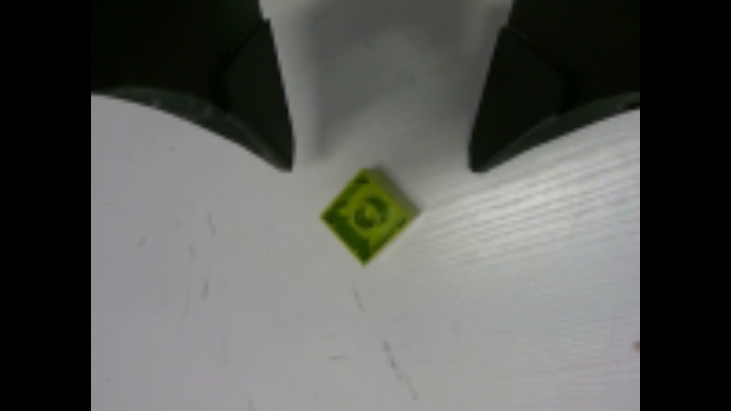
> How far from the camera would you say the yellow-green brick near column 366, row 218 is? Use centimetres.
From the viewpoint of this photo, the yellow-green brick near column 366, row 218 is 16.2 cm away.
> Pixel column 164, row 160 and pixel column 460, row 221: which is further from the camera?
When pixel column 164, row 160 and pixel column 460, row 221 are compared by camera distance, the farther is pixel column 164, row 160.
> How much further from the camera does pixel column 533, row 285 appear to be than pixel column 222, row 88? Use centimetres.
The camera's distance to pixel column 533, row 285 is greater than its distance to pixel column 222, row 88 by 7.4 cm.
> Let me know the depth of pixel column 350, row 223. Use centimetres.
As far as I can tell, pixel column 350, row 223 is 16.6 cm from the camera.
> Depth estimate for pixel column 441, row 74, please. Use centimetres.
Pixel column 441, row 74 appears at a camera distance of 15.5 cm.
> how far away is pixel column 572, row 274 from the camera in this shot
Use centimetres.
Relative to the camera, pixel column 572, row 274 sits at a depth of 14.4 cm.
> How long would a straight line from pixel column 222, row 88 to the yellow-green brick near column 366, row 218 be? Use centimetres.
The straight-line distance between pixel column 222, row 88 and the yellow-green brick near column 366, row 218 is 9.8 cm.
